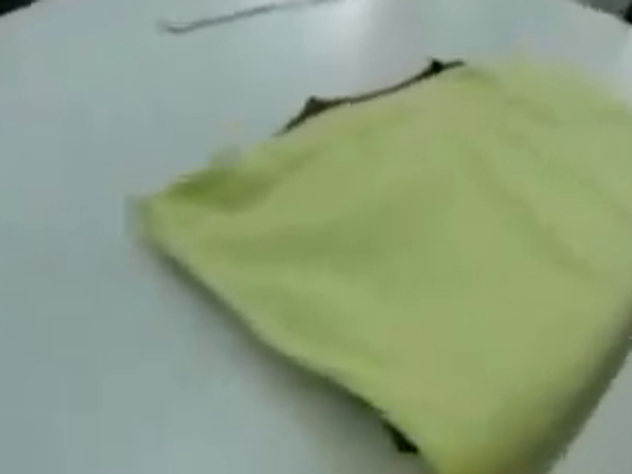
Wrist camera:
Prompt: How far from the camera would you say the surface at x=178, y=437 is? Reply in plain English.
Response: The surface at x=178, y=437 is at a depth of 146 mm.

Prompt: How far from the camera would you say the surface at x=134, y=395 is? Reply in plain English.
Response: The surface at x=134, y=395 is at a depth of 159 mm.

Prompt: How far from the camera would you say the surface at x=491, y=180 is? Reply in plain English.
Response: The surface at x=491, y=180 is at a depth of 234 mm.

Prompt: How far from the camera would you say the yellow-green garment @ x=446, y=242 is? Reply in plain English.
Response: The yellow-green garment @ x=446, y=242 is at a depth of 197 mm.

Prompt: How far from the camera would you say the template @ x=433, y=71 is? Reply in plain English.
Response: The template @ x=433, y=71 is at a depth of 348 mm.

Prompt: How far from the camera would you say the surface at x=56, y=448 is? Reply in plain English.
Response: The surface at x=56, y=448 is at a depth of 142 mm.

